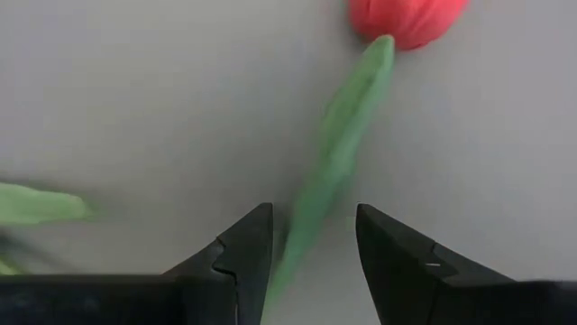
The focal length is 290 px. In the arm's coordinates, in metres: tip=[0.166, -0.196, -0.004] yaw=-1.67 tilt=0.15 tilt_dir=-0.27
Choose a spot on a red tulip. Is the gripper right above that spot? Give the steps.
Red tulip: pixel (407, 18)
Going straight down, the gripper lands at: (318, 213)
Error right in the picture ≈ 0.019 m
Error up in the picture ≈ 0.062 m
Picture right, in the arm's axes = (cos(yaw), sin(yaw)) = (cos(-1.67), sin(-1.67)) = (-0.099, -0.995)
Picture up, in the arm's axes = (-sin(yaw), cos(yaw)) = (0.995, -0.099)
Move = error right × picture right + error up × picture up = 0.019 × (-0.099, -0.995) + 0.062 × (0.995, -0.099) = (0.060, -0.025) m
New position = tip + move = (0.166, -0.196) + (0.060, -0.025) = (0.226, -0.221) m
Distance to move = √(0.060² + (-0.025)²) = 0.065 m
Lined up (within 0.02 m)? 0.065 ≥ 0.02, so no
